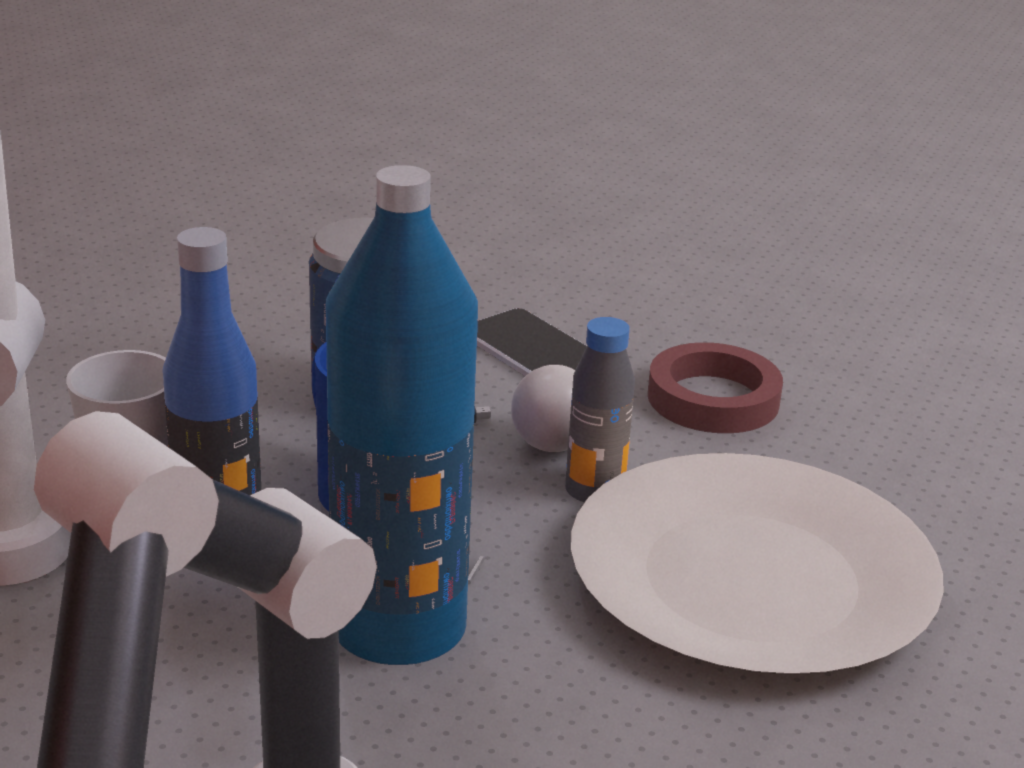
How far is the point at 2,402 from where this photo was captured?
965 millimetres

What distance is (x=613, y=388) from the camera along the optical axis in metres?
1.100

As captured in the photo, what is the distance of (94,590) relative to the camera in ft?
2.048

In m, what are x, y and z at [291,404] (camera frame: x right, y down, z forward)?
(-0.177, 0.016, 1.251)

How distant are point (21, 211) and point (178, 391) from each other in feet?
2.119

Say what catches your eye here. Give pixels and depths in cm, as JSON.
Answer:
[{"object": "bottle", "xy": [403, 424], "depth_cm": 89.2}]

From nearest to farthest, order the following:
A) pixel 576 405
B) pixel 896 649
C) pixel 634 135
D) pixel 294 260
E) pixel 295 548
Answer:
pixel 295 548
pixel 896 649
pixel 576 405
pixel 294 260
pixel 634 135

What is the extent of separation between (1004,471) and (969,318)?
0.870ft

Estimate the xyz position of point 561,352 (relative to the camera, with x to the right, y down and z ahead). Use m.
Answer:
(0.042, -0.027, 1.330)

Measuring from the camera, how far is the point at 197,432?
100.8cm

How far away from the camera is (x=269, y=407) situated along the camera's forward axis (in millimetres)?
1246

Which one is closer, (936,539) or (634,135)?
(936,539)

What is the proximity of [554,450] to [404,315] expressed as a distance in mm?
348

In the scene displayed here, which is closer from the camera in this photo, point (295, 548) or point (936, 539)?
point (295, 548)

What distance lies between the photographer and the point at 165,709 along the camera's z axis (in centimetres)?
93.5

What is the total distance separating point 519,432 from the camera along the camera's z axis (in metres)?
1.190

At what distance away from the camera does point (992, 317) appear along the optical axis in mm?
1443

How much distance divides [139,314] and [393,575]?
1.741 ft
